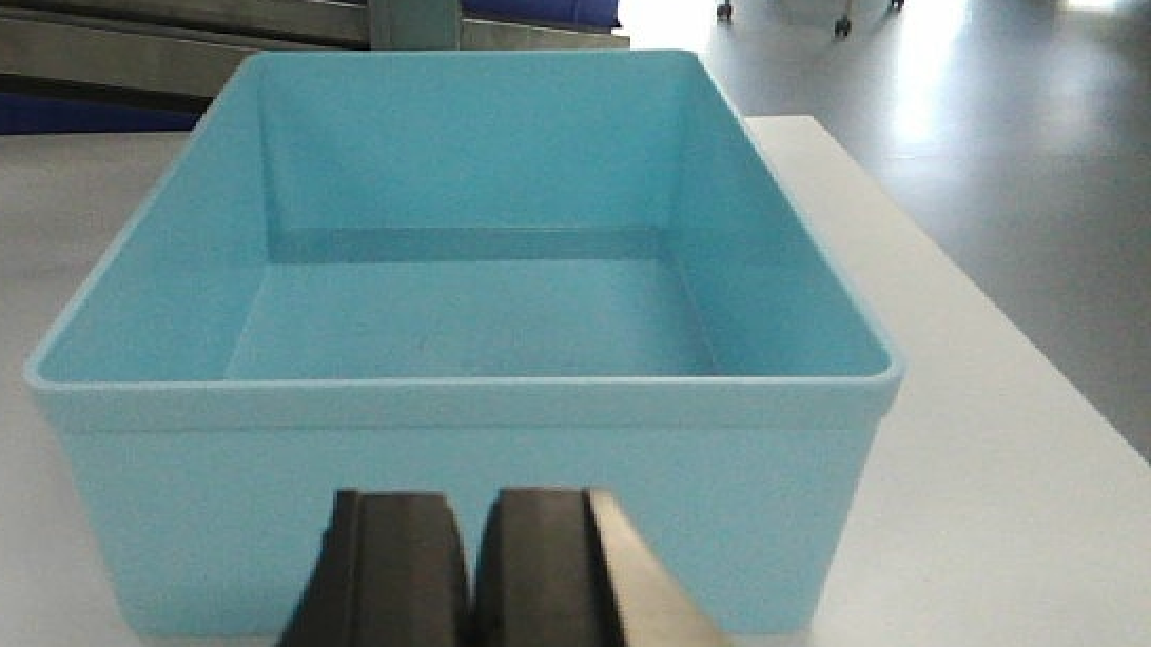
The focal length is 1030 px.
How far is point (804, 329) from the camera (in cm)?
35.6
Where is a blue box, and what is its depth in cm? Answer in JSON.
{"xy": [464, 275], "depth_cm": 55.0}
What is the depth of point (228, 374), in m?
0.474
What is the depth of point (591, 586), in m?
0.095
